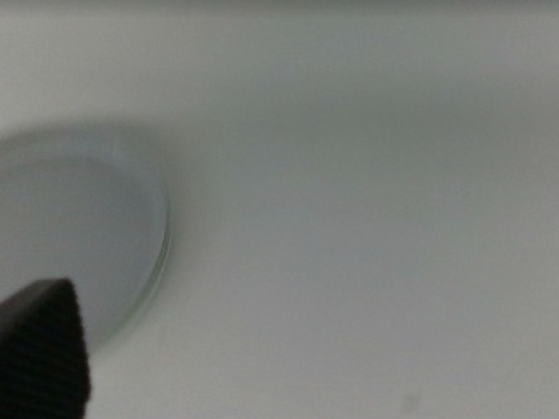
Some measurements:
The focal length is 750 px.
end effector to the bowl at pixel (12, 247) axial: 34.1 cm
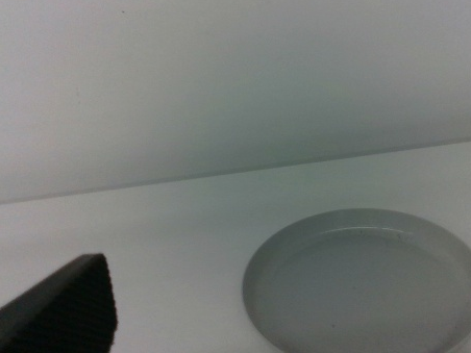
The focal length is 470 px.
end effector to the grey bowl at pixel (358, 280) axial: 24.5 cm
